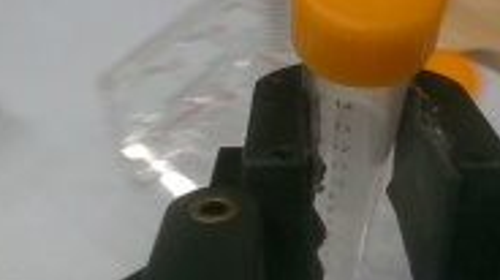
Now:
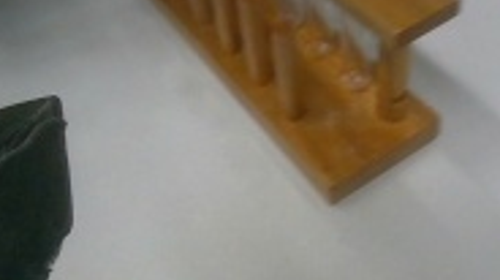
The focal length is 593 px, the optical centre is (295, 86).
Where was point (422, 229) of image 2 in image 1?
out of view
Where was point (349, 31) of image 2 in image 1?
out of view
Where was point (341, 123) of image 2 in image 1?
out of view
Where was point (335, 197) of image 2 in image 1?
out of view
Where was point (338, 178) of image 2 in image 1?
out of view
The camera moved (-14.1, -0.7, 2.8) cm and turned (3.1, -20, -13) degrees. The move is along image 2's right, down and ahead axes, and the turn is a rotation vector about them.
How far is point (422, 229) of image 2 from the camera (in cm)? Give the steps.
Same point in image 1: out of view, so can't triangulate
Estimated depth ~ 25.8 cm
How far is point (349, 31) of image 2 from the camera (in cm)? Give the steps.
Same point in image 1: out of view, so can't triangulate
Estimated depth ~ 28.6 cm
